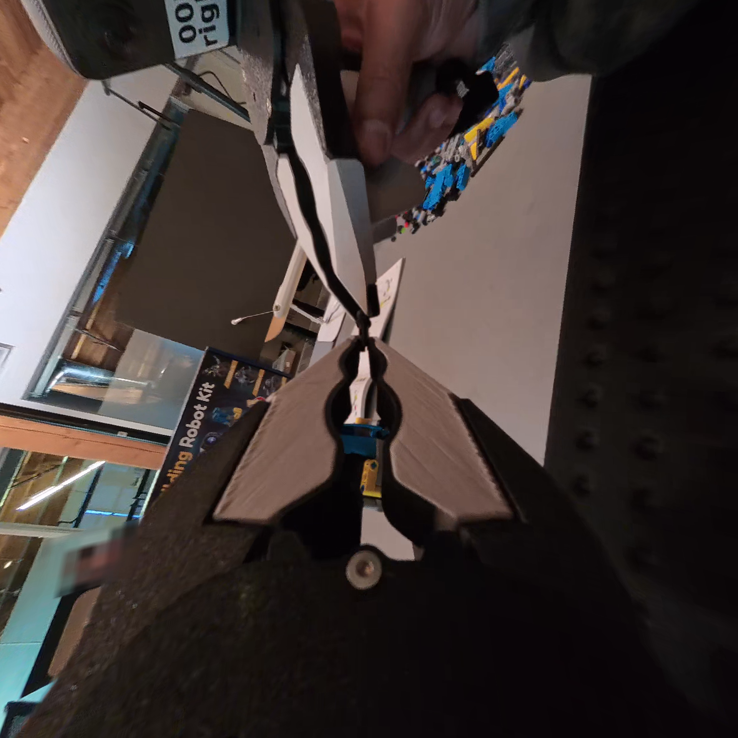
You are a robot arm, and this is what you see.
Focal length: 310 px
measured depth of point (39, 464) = 3520 mm
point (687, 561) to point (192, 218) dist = 760 mm
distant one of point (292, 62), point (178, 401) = point (178, 401)
